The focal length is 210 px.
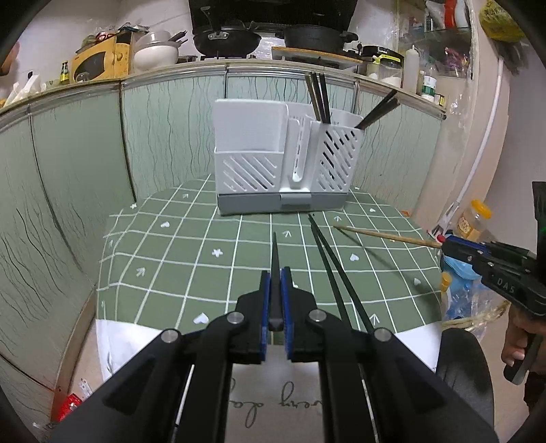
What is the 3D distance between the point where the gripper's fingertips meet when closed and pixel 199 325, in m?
0.12

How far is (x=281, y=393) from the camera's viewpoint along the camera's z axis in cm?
14.1

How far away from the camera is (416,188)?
794 mm

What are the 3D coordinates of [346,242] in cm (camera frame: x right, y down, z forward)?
(11.6, 2.4, 31.9)

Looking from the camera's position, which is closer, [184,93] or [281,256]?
[281,256]

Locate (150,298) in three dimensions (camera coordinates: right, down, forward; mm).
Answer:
(-141, 82, 203)

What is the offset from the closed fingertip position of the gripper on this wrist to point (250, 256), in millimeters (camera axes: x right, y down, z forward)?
(-30, 4, 148)

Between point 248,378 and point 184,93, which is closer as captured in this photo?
point 248,378

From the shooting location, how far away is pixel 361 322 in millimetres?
207

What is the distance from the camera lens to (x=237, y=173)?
1.019 ft

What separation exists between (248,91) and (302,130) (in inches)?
18.13

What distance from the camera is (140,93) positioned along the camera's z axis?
0.56 metres

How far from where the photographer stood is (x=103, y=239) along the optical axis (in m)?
0.29

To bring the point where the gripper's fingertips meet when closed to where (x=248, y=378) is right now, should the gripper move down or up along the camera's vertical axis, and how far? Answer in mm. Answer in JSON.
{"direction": "down", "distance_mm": 100}

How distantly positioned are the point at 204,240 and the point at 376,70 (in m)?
0.91

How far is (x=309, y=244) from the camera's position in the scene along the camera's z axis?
308mm

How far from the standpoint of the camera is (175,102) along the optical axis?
23.78 inches

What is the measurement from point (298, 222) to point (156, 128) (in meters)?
0.69

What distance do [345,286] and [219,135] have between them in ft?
0.91

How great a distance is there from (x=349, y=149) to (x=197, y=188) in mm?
309

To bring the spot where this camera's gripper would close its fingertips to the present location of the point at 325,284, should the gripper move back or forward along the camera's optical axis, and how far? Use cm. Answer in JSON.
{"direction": "forward", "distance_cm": 11.8}

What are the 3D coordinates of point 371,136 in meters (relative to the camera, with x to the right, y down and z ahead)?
(0.365, -0.339, 0.670)

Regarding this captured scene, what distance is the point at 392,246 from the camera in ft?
1.06

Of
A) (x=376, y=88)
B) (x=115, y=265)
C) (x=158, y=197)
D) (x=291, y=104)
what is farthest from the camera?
(x=376, y=88)

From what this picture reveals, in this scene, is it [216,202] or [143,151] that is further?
[143,151]

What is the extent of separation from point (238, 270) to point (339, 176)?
0.774 feet

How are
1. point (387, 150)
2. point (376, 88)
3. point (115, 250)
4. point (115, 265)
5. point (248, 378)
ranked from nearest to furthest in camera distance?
point (248, 378) < point (115, 265) < point (115, 250) < point (376, 88) < point (387, 150)
